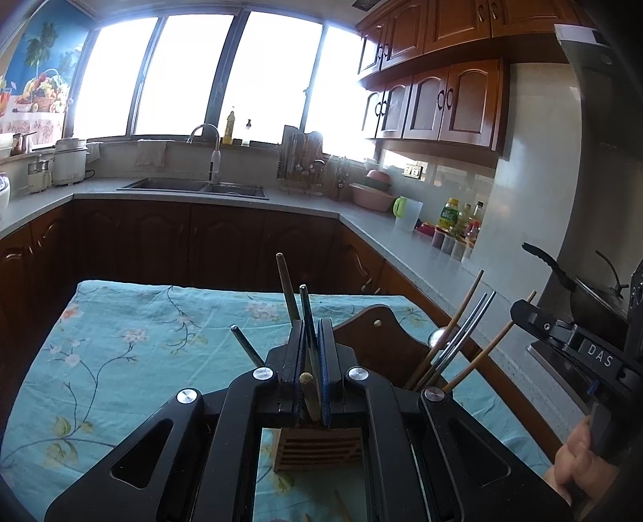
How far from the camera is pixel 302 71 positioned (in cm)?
145.7

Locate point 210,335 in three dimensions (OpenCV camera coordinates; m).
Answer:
(-0.160, 0.115, 0.368)

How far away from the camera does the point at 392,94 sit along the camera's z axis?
1200 millimetres

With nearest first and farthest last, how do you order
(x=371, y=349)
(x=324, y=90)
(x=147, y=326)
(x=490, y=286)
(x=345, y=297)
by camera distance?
(x=371, y=349), (x=147, y=326), (x=345, y=297), (x=490, y=286), (x=324, y=90)

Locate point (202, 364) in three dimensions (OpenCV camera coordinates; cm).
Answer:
(-15.2, 14.3, 30.8)

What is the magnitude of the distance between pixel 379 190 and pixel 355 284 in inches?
32.30

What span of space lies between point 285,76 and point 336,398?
6.541ft

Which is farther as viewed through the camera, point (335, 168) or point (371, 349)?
point (335, 168)

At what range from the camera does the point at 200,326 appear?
377 mm

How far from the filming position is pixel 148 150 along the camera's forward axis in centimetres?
125.7

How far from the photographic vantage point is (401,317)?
524 millimetres

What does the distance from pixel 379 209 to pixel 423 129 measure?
656mm

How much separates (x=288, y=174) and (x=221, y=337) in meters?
1.238

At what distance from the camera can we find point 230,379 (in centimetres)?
30.1

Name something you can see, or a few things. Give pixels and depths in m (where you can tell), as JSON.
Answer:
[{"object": "metal fork", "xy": [461, 341], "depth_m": 0.183}, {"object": "wooden back plate", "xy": [377, 321], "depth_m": 0.200}, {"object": "brown handle", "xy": [286, 285]}, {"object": "pan", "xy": [582, 297]}, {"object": "teal flowered cloth", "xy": [132, 341], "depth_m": 0.299}, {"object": "thin dark utensil handle", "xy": [304, 305]}]

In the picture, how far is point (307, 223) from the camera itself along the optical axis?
3.944 ft

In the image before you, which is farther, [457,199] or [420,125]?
[457,199]

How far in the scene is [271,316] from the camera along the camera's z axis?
0.447 m
